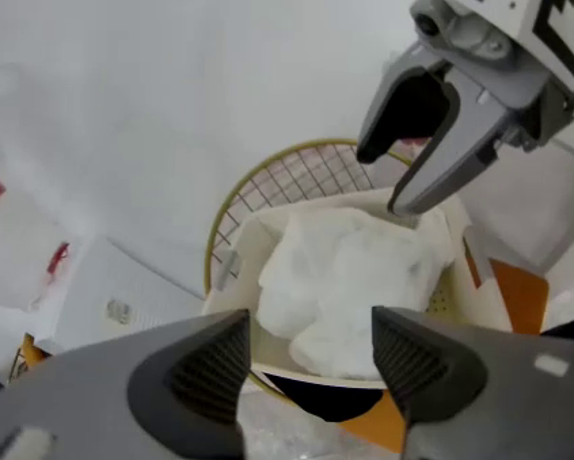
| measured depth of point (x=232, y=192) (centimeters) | 42 |
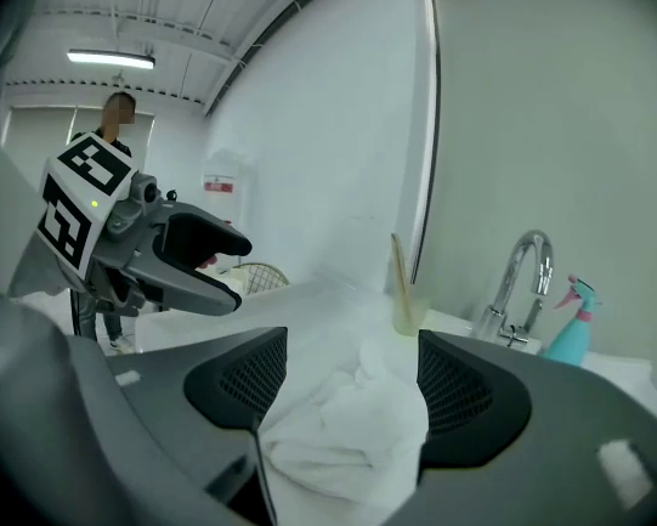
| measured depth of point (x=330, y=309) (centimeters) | 46 |
